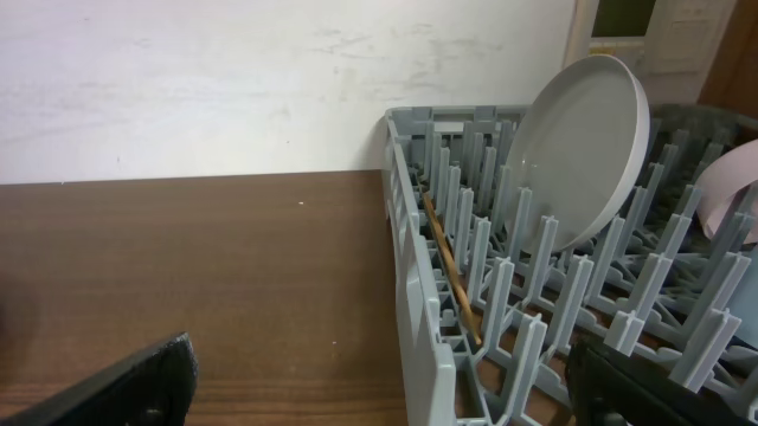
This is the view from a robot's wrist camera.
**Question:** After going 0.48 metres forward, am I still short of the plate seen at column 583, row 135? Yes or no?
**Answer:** No

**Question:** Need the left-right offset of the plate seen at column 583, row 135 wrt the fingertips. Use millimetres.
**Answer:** right 190

